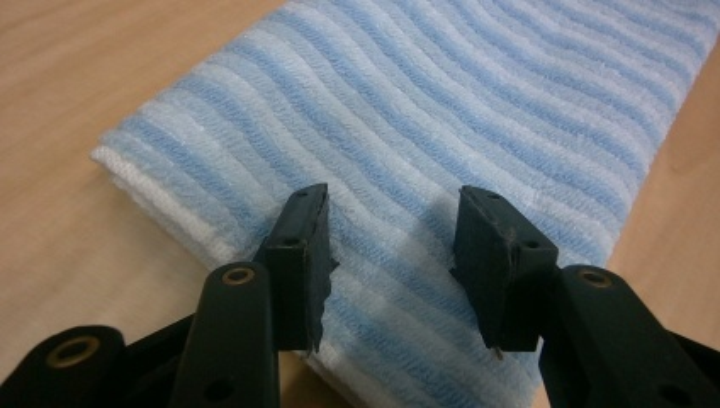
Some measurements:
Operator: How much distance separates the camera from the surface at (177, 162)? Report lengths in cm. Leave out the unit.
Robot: 9.5
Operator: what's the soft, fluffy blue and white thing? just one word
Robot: towel
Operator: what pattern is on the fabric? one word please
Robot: striped
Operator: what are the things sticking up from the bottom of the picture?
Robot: those are the black fingers of a gripper.
